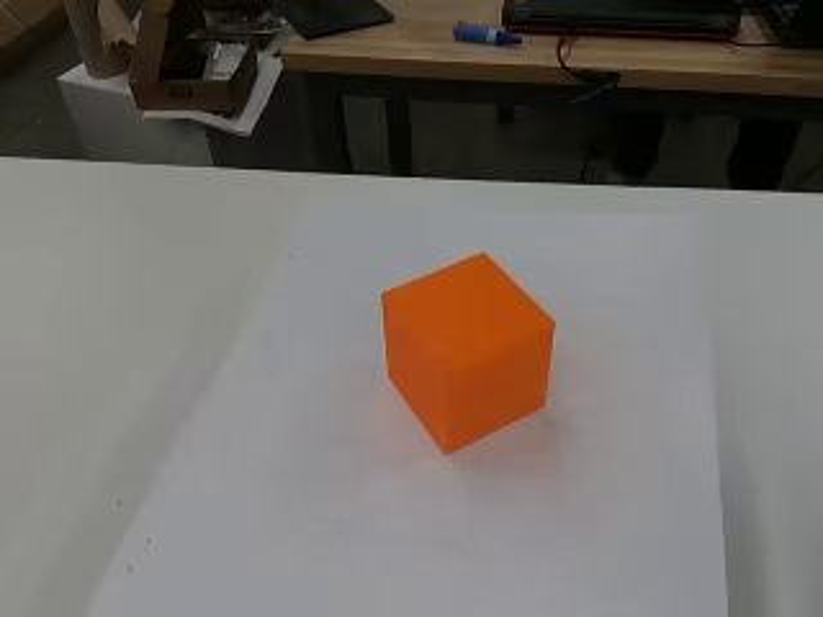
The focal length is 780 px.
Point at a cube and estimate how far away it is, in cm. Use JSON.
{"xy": [466, 348], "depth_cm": 28.7}
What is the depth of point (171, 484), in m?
0.310
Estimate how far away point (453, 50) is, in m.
1.251
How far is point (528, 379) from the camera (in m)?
0.307
